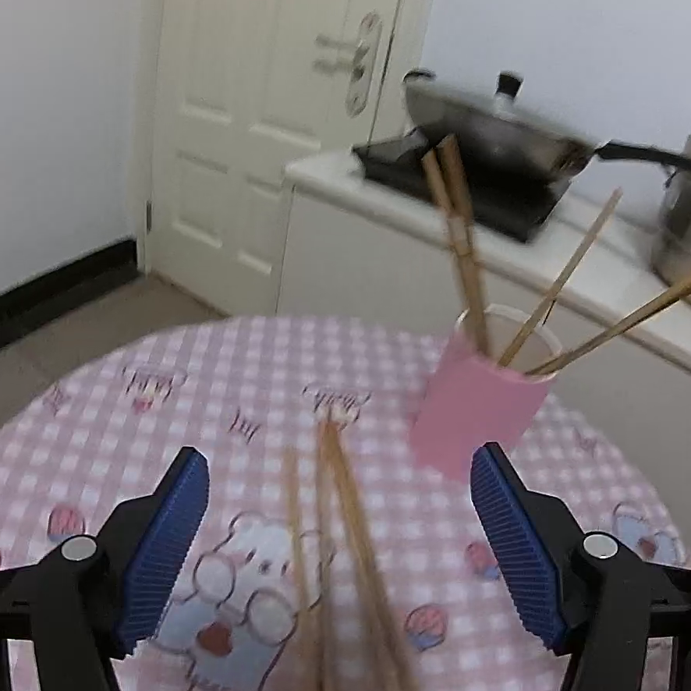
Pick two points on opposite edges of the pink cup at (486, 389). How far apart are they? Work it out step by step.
Real span ≈ 13.2 cm
Edge pixels: (444, 474), (524, 314)
Span in the image = √((524 − 444)² + (474 − 314)²) = 179 px
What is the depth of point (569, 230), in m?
0.683
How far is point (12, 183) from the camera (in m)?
1.192
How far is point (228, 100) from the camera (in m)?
1.243
